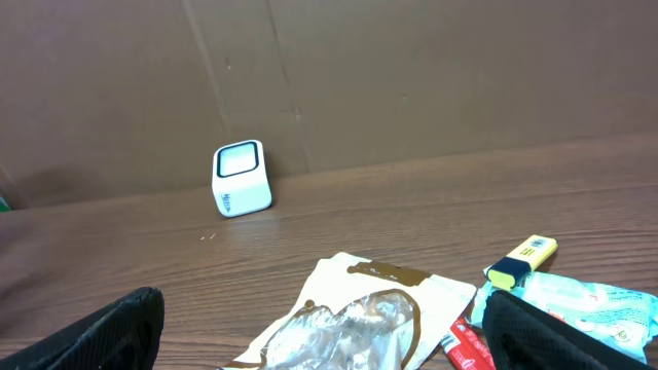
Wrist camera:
**Do we move right or left to line up with the teal packet at x=611, y=311?**
The teal packet at x=611, y=311? right.

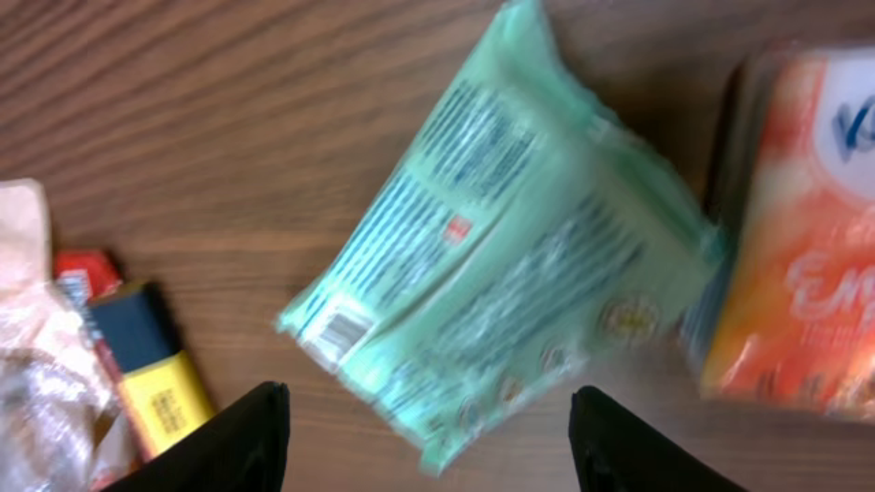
**Do we move right or left to line up with the orange Kleenex tissue pack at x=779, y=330?**
The orange Kleenex tissue pack? right.

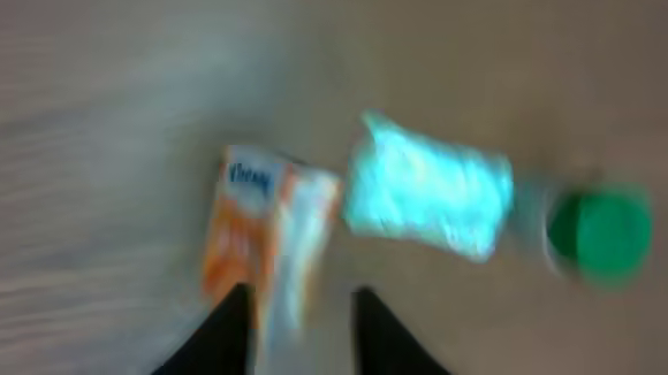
**Do we move right or left to line up with the teal packet?**
The teal packet? right.

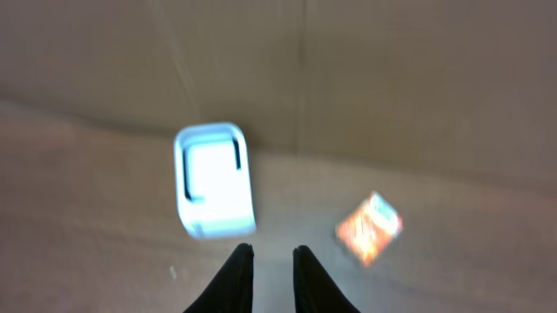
**Do we move right or left to line up with the orange packet?**
The orange packet? right.

